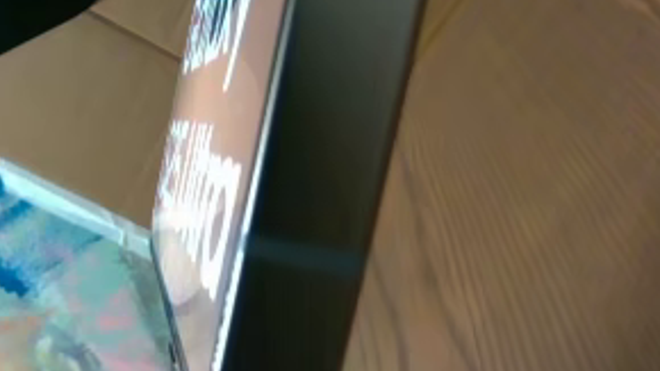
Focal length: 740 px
Depth check: which is nearer the camera, the spot at pixel (165, 60) or the spot at pixel (649, 369)?
a. the spot at pixel (165, 60)
b. the spot at pixel (649, 369)
Answer:
b
Which is closer to the camera if you compare the spot at pixel (640, 151) and the spot at pixel (30, 360)?
a. the spot at pixel (640, 151)
b. the spot at pixel (30, 360)
Answer:
a
Distance, the spot at pixel (640, 151) to the spot at pixel (35, 89)?
a. 244 mm
b. 599 mm
c. 937 mm
d. 382 mm
Answer:
b
Please give distance of the spot at pixel (649, 369) from the spot at pixel (30, 360).
a. 2978 mm
b. 836 mm
c. 1577 mm
Answer:
b
